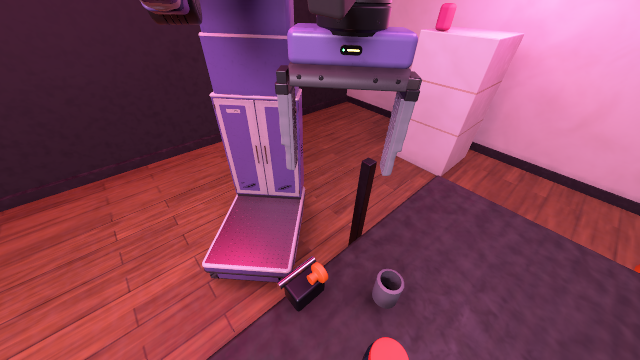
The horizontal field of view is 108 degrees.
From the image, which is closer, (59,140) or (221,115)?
(221,115)

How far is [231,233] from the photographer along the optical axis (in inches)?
59.00

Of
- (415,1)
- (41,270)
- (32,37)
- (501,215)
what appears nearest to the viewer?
(501,215)

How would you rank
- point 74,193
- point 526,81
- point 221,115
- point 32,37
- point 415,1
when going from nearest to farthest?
point 221,115 → point 32,37 → point 74,193 → point 526,81 → point 415,1

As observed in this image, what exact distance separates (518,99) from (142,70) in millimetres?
3521

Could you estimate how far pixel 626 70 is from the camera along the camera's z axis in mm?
1760

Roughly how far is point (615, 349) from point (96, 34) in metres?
3.04

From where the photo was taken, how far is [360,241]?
73.3 centimetres

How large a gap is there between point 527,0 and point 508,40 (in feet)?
2.29

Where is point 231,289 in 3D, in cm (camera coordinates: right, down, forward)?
(-53.4, 66.1, 140.7)

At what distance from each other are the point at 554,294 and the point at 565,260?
15.4cm

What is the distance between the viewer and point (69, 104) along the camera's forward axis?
6.056 ft

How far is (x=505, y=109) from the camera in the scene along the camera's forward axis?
240.3 cm

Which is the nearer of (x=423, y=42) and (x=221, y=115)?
(x=221, y=115)

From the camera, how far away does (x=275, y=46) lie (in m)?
1.14

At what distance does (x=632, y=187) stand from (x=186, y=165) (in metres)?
4.04

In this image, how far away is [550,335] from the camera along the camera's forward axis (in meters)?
0.54

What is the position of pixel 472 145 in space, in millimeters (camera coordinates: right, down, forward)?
(1798, -407, 2748)

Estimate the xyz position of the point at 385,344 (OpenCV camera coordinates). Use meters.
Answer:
(0.114, 0.286, 0.405)

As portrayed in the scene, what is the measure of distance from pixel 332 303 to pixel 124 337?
4.287ft

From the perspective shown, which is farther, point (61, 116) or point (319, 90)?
point (319, 90)

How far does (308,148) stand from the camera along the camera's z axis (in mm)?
2717

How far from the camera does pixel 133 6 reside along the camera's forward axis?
5.975ft
